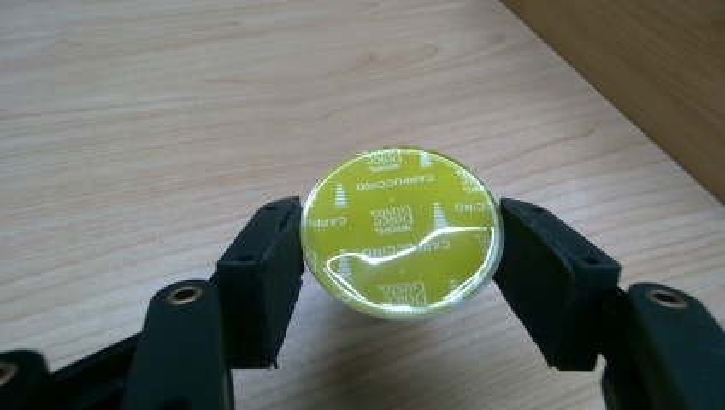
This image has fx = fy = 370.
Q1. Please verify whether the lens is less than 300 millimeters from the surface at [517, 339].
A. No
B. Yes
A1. B. Yes

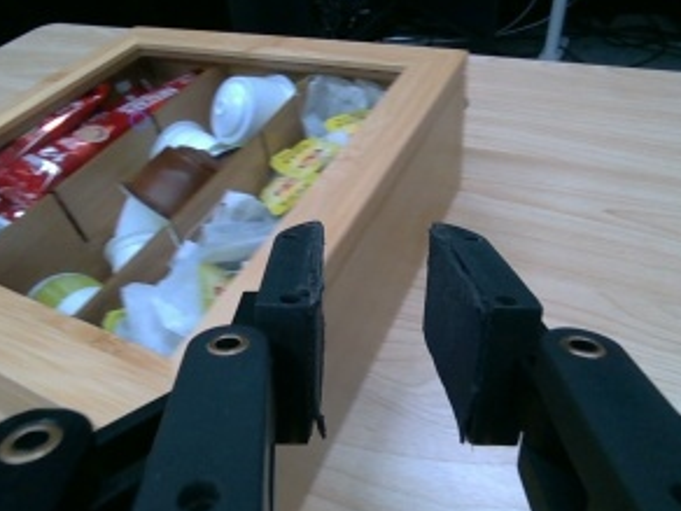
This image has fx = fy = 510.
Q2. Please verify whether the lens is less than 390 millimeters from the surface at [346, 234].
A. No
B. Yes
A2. B. Yes

